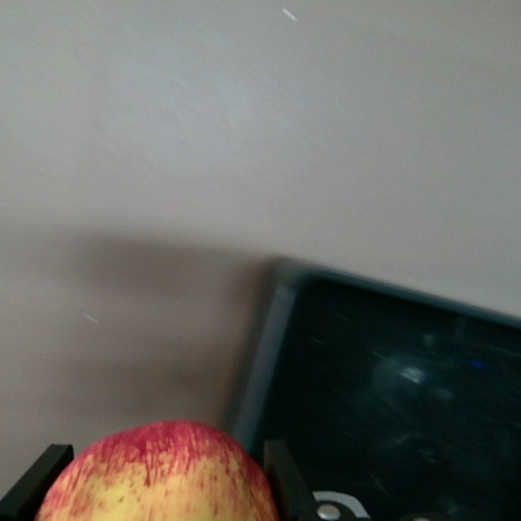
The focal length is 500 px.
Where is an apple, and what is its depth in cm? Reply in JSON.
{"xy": [154, 504], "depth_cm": 11.6}
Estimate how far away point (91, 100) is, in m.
0.297
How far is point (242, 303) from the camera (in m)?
0.328
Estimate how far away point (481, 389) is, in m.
0.347
